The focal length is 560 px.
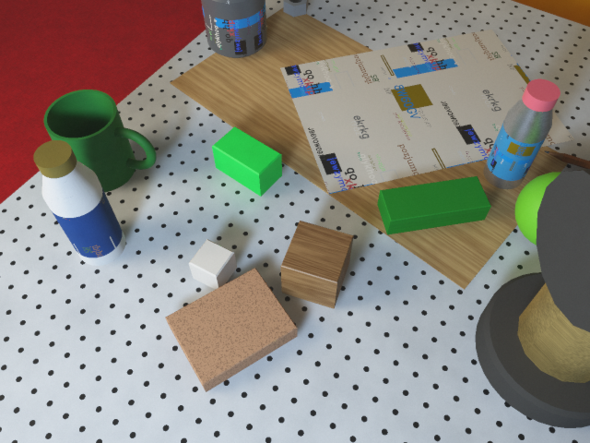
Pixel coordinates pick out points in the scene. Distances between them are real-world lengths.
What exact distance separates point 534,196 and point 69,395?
17.91 inches

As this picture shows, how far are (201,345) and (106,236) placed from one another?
5.51 inches

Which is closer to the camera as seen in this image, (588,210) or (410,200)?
(588,210)

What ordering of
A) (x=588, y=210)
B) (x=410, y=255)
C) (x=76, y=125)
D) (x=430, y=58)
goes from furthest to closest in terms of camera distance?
1. (x=430, y=58)
2. (x=76, y=125)
3. (x=410, y=255)
4. (x=588, y=210)

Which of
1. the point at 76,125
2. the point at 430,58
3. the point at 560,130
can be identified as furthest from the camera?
the point at 430,58

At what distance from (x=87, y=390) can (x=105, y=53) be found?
5.223ft

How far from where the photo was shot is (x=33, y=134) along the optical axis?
5.364 feet

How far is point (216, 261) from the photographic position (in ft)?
1.695

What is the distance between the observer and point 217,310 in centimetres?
50.0

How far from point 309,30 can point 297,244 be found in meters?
0.377

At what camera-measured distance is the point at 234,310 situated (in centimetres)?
50.0

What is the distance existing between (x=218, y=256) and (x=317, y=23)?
0.404 m

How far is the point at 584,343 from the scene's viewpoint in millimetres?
397

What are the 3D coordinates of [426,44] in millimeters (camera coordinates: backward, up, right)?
(-738, 234, 174)

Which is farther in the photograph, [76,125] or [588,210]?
[76,125]

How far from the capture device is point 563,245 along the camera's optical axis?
355mm

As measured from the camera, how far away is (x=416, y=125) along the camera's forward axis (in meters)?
0.655

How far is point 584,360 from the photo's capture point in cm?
41.1

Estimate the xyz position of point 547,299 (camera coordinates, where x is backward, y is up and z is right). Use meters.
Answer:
(-0.415, -0.058, 0.188)

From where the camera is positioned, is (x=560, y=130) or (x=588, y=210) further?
(x=560, y=130)

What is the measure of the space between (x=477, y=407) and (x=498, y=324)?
0.236 feet

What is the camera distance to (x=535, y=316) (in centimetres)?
43.7

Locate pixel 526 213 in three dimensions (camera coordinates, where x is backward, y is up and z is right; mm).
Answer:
(-527, 7, 220)
